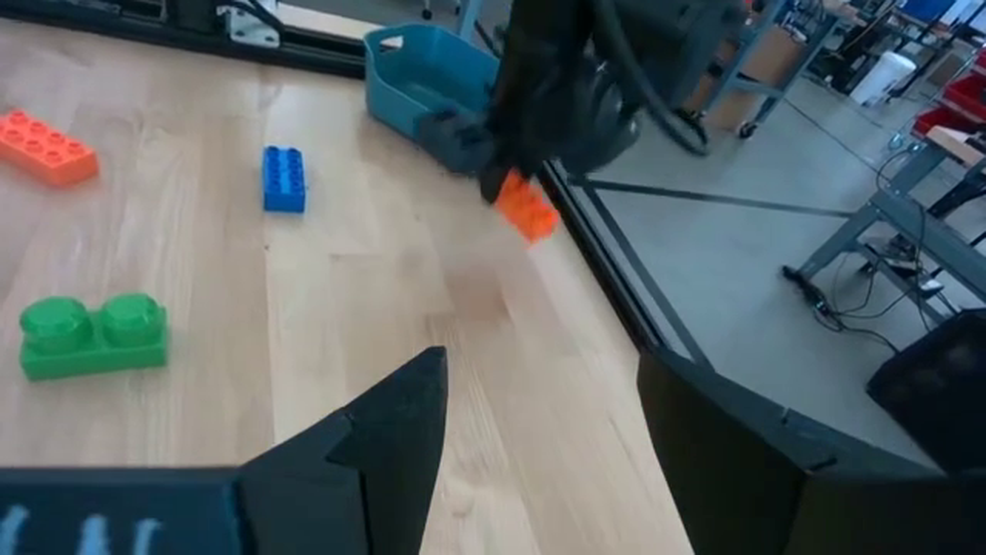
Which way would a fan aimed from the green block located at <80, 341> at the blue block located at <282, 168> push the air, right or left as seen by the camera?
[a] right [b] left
[a] right
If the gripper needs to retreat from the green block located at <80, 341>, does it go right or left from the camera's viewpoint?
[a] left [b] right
[b] right
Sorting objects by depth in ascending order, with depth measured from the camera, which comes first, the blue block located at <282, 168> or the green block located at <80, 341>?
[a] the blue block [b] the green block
[b] the green block
